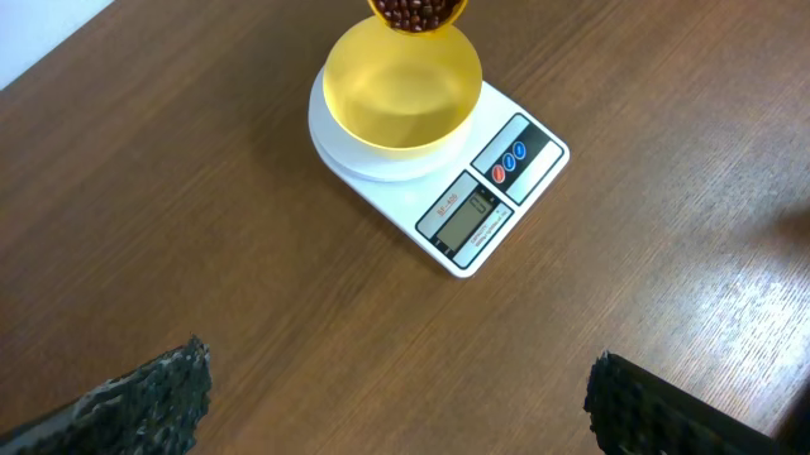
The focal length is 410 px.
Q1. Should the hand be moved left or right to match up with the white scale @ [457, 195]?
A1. Right.

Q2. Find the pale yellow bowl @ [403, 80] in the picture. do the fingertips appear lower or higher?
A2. Lower.

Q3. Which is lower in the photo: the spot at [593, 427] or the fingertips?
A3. The spot at [593, 427].

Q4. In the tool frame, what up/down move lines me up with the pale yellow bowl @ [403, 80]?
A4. 1.2 in up.

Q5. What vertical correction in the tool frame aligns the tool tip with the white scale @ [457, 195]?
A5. 2.2 in down.

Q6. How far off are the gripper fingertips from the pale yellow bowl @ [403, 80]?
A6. 12.0 in.

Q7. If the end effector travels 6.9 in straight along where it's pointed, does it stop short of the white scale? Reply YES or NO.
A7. YES.

